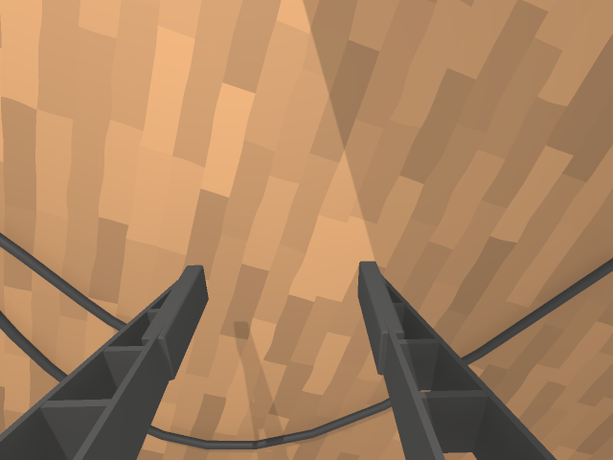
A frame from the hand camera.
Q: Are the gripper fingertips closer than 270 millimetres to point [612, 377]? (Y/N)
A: Y
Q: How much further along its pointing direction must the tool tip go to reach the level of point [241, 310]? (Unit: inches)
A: 1.1 inches
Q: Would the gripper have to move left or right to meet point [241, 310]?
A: left
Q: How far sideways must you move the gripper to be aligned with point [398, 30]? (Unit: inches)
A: 1.8 inches right
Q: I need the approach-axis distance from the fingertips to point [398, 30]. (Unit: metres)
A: 0.030 metres
